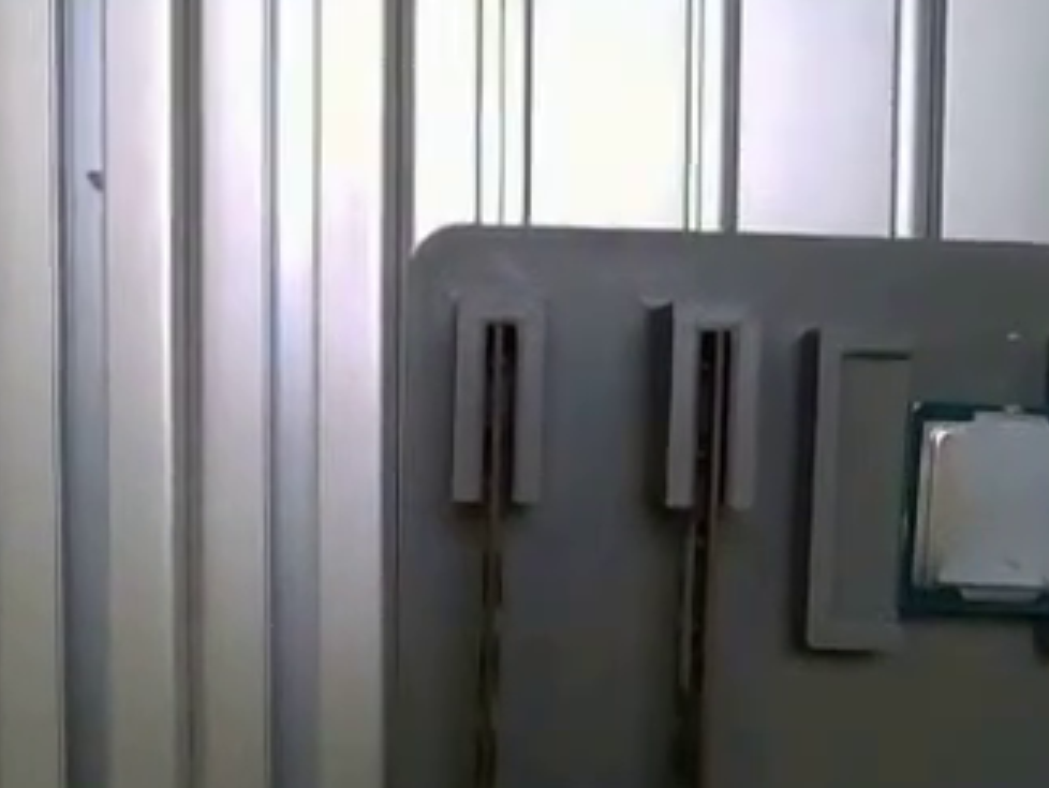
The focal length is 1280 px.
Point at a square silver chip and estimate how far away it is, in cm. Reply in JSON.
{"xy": [1005, 480], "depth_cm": 22.3}
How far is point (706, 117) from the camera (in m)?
0.238
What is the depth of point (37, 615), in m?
0.242
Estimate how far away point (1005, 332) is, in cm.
23.2
